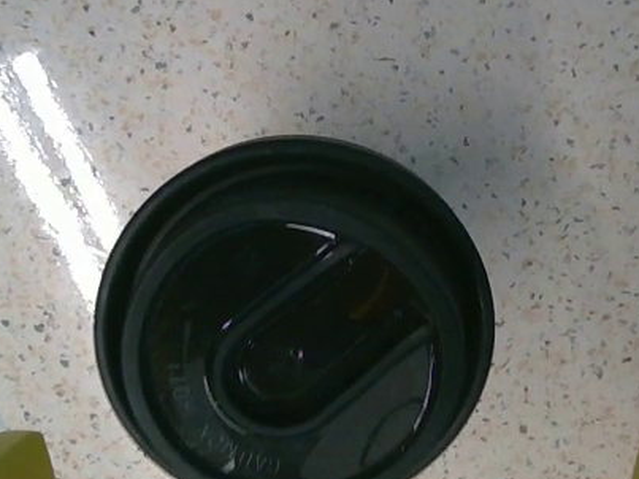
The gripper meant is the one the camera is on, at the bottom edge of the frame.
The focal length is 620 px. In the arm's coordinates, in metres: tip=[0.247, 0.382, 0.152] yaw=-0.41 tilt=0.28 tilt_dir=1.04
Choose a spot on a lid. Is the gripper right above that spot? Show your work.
Lid: at (294, 344)
Spot straight below the gripper: (334, 363)
Error right in the image ≈ -0.008 m
Error up in the image ≈ 0.004 m
Image right, in the arm's axes = (cos(yaw), sin(yaw)) = (cos(-0.41), sin(-0.41)) = (0.917, -0.399)
Image up, in the arm's axes = (-sin(yaw), cos(yaw)) = (0.399, 0.917)
Move = error right * image right + error up * image up = -0.008 * (0.917, -0.399) + 0.004 * (0.399, 0.917) = (-0.006, 0.007) m
New position = tip + move = (0.247, 0.382) + (-0.006, 0.007) = (0.241, 0.389) m
Length of the move = sqrt((-0.006)^2 + 0.007^2) = 0.009 m
Lined up (within 0.02 m)? 0.009 < 0.02, so yes
